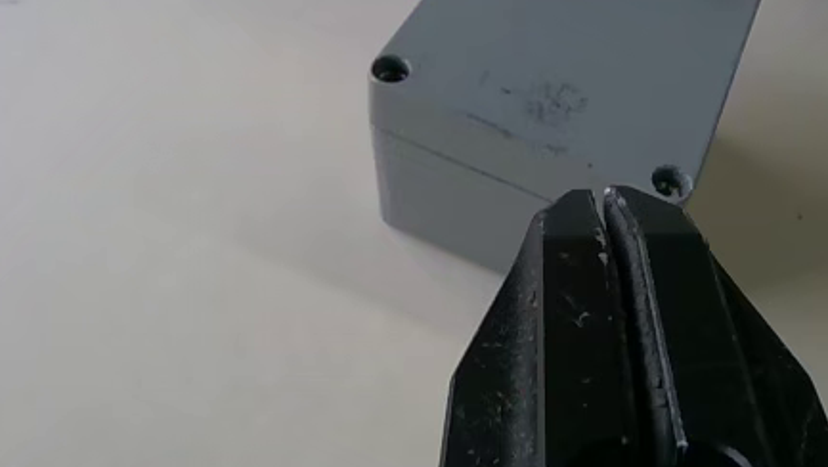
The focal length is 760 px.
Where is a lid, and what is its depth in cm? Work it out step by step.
Location: (572, 52)
Opposite edges: (420, 3), (720, 114)
Size in the image = √((720 − 420)² + (114 − 3)²) = 320 px
Physical size ≈ 7.1 cm
Depth = focal length × physical size ÷ size in the image = 760 × 7.1 ÷ 320 = 16.9 cm
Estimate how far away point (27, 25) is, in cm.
22.3
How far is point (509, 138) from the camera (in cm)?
15.3
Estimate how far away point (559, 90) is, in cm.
16.1
